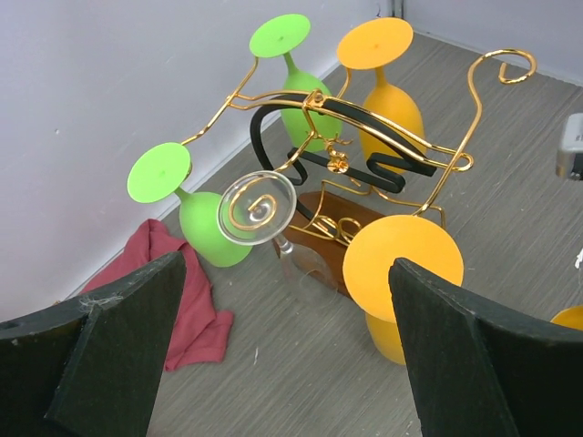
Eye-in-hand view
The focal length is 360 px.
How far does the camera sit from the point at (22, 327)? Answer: The camera is 7 centimeters from the point at (22, 327).
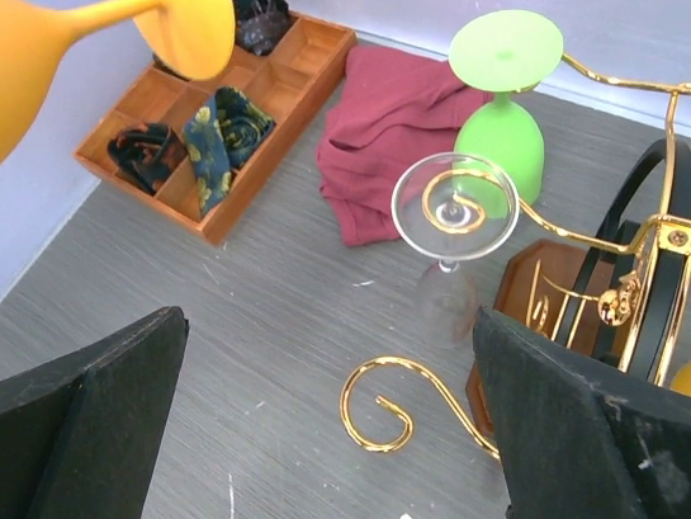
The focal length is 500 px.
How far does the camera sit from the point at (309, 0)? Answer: The camera is 76 centimeters from the point at (309, 0).
